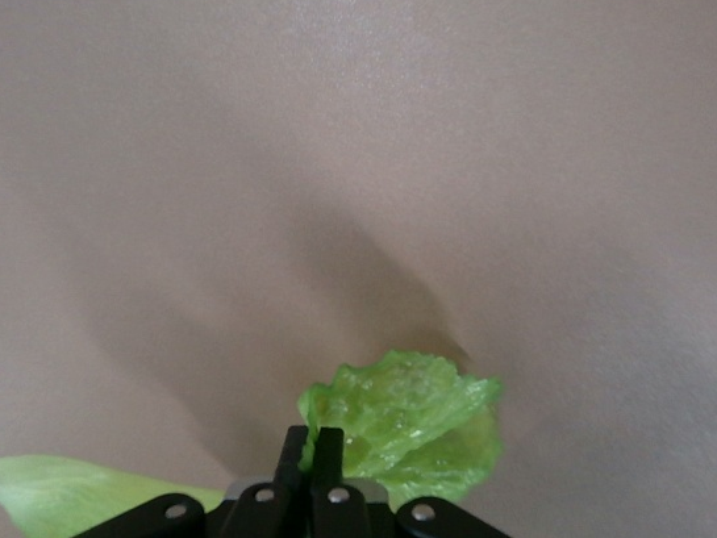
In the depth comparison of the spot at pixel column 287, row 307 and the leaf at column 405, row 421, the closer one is the leaf at column 405, row 421.
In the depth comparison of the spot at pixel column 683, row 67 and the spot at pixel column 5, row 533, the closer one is the spot at pixel column 683, row 67.
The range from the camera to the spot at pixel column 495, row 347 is 20.3 cm.
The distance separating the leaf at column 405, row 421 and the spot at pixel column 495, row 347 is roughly 5.4 cm.
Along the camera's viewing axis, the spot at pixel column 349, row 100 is 19.4 cm out.
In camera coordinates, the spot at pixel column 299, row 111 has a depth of 19.8 cm.
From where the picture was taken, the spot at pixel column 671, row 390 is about 19.6 cm away.
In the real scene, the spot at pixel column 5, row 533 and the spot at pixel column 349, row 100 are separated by 28.5 cm, point to point.
